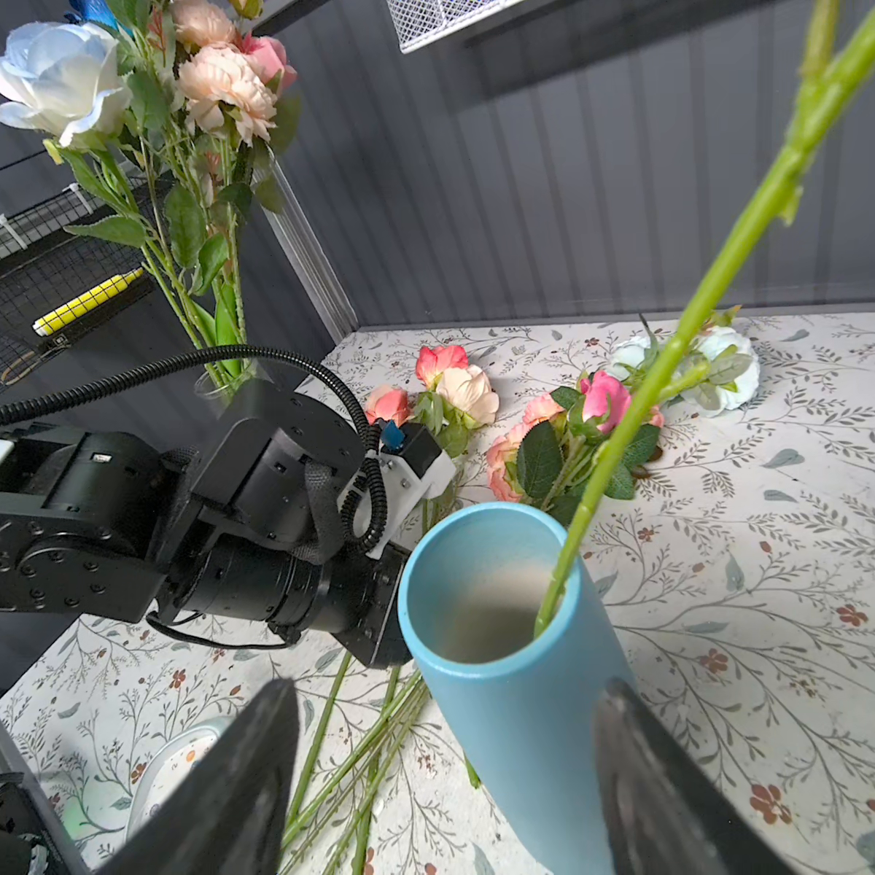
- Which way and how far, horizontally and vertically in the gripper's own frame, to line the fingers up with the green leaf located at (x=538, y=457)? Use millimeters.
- The in-plane displacement from the gripper axis to the green leaf located at (x=538, y=457) amounts to 84 mm to the right and 128 mm down.
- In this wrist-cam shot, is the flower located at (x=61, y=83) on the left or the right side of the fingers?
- In this image, the flower located at (x=61, y=83) sits on the gripper's left.
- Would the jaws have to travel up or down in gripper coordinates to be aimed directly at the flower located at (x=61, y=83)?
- To aim directly at the flower located at (x=61, y=83), the end effector must shift, in its own frame, up.
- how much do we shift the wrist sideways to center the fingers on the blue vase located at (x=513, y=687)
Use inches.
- To be in line with the blue vase located at (x=513, y=687), the fingertips should slide 0.9 in to the right.
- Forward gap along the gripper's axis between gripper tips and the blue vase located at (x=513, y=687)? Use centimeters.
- To be level with the blue vase located at (x=513, y=687), the gripper must still advance 4.3 cm.
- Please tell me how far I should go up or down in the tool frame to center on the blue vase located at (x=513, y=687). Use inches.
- The up/down offset of the blue vase located at (x=513, y=687) from the tool axis, in gripper coordinates, is 2.1 in down.
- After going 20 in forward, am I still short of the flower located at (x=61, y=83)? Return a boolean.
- false
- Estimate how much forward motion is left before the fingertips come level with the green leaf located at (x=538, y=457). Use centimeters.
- To be level with the green leaf located at (x=538, y=457), the gripper must still advance 30.9 cm.
